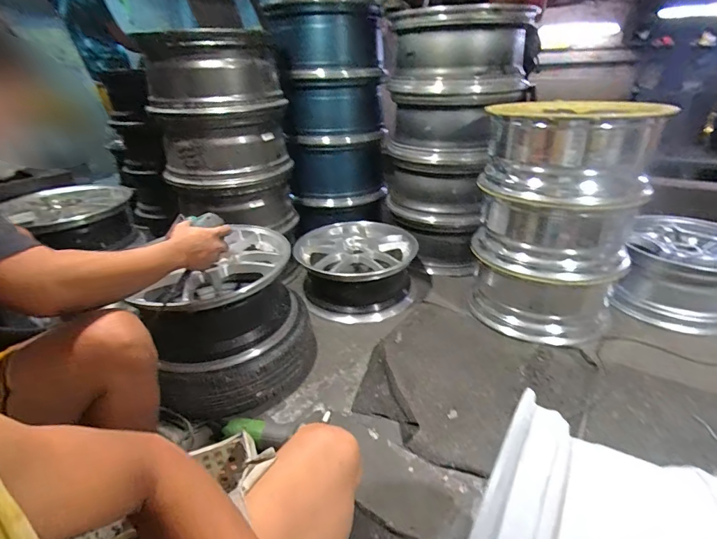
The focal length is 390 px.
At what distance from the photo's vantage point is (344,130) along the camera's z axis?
162.5 centimetres

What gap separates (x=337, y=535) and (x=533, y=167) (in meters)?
1.037

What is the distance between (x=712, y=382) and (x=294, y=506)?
45.47 inches

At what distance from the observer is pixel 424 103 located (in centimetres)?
143.6

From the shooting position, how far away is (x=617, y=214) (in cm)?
105.1

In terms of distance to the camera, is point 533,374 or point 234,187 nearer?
point 533,374

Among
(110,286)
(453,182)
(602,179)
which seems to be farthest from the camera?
(453,182)

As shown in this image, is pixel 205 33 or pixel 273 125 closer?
pixel 205 33

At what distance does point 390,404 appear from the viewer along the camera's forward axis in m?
1.020

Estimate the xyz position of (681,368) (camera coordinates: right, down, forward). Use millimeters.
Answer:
(884, 270, 1069)

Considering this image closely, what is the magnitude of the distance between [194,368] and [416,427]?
1.837 feet

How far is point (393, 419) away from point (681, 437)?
659 millimetres

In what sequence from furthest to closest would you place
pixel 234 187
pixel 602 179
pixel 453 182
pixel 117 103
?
pixel 117 103 > pixel 453 182 > pixel 234 187 > pixel 602 179

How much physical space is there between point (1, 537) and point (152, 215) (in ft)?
5.822

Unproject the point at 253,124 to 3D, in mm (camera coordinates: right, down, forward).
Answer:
(-353, -487, 1315)

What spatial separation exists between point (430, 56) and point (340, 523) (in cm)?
143.7

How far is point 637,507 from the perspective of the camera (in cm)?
38.4

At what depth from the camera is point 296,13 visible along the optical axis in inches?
58.73

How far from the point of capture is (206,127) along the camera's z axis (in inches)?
49.71

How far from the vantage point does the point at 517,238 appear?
1203mm

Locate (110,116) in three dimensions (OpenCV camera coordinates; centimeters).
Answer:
(-107.1, -65.8, 168.8)

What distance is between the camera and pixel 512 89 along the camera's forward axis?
4.540 ft

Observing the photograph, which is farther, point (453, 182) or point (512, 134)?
point (453, 182)
